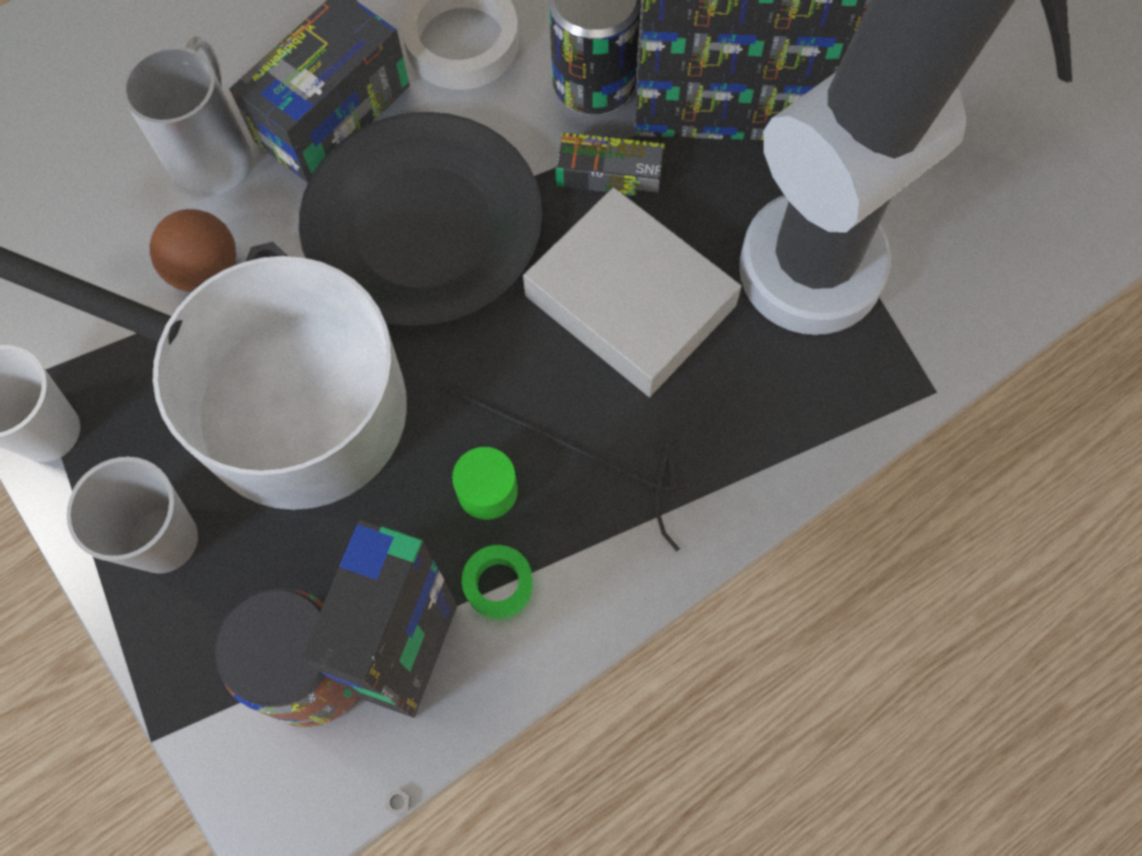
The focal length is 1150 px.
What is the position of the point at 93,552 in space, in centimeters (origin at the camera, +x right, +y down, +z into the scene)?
(-32.6, 8.5, 78.8)

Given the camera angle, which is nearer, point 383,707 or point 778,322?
point 383,707

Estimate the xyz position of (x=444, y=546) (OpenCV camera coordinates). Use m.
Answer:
(-0.096, 0.090, 0.876)

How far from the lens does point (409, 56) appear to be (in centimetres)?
101.5

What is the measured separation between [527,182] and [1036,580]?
3.359 ft

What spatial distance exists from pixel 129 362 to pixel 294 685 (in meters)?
0.346

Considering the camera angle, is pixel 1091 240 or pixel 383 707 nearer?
pixel 383 707

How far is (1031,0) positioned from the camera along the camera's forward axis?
3.423ft

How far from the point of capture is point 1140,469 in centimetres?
165.4

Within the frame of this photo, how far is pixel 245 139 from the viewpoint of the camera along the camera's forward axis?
98.0 cm

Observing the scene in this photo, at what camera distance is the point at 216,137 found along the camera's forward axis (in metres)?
0.926

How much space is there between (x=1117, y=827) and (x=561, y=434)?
3.456 feet

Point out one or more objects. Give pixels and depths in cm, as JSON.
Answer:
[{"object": "box", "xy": [609, 165], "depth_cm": 95.7}]

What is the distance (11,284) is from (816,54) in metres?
0.677

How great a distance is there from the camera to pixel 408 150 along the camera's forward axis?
38.78 inches

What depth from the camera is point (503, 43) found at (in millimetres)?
1005

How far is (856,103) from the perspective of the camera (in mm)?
694

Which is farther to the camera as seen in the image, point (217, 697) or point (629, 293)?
point (629, 293)
